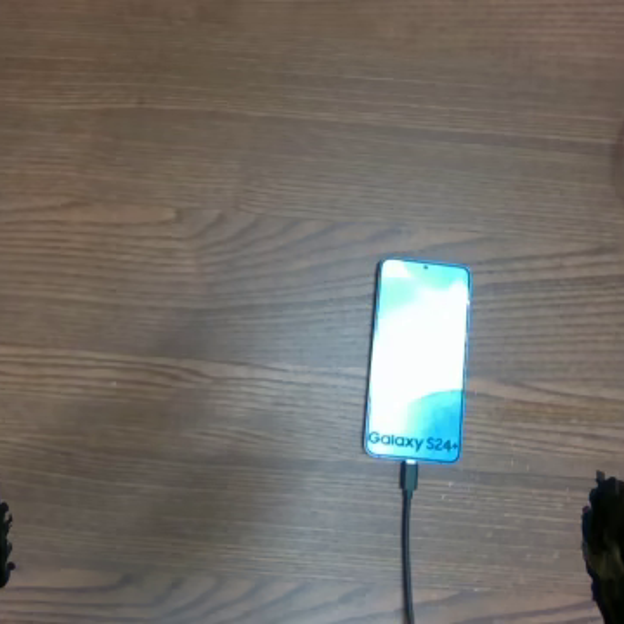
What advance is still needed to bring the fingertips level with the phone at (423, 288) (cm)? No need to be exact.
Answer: About 35 cm, forward only.
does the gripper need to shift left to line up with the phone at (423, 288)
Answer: no
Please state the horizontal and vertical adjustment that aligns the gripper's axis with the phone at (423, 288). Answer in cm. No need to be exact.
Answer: Move 11 cm right and 11 cm down.
